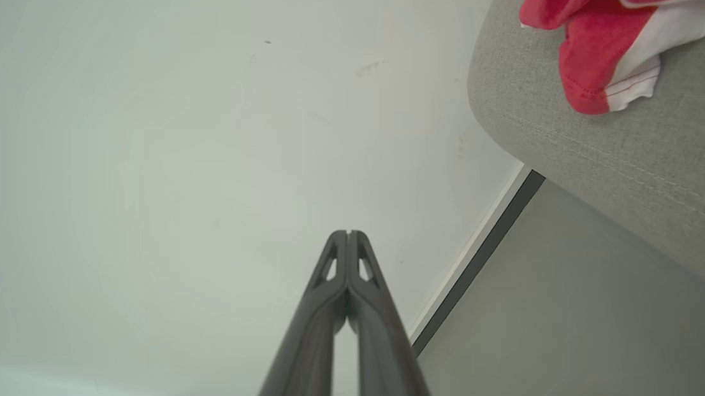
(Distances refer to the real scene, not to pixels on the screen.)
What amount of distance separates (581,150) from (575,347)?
1.372 ft

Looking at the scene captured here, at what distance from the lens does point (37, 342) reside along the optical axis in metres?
0.654

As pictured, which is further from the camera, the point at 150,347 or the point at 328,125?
the point at 150,347

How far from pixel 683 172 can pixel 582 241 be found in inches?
17.13

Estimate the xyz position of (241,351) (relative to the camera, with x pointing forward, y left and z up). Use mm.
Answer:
(774, 279, -387)

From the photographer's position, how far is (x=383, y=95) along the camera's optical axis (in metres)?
0.534

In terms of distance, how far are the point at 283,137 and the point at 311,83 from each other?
0.109m

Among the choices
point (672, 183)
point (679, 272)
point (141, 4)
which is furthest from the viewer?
point (141, 4)

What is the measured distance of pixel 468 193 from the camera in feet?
2.089

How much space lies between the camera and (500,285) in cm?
67.2

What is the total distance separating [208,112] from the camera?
532mm

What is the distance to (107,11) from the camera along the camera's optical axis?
1.459 ft

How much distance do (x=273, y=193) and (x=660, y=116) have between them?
55.7 centimetres

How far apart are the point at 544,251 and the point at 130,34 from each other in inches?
31.80

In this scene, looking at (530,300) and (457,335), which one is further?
(457,335)

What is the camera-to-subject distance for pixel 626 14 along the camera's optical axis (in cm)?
14.8

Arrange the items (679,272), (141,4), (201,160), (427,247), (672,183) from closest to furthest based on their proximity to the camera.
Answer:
1. (672,183)
2. (679,272)
3. (141,4)
4. (201,160)
5. (427,247)

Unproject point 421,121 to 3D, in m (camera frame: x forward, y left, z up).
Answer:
(0.561, -0.125, 0.138)

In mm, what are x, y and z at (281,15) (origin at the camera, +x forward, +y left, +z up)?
(469, 110, 282)

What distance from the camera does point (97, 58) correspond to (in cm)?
46.8

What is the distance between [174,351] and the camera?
727 millimetres

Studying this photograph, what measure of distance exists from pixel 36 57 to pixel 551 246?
2.938 feet

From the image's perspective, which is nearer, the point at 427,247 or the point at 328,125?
the point at 328,125
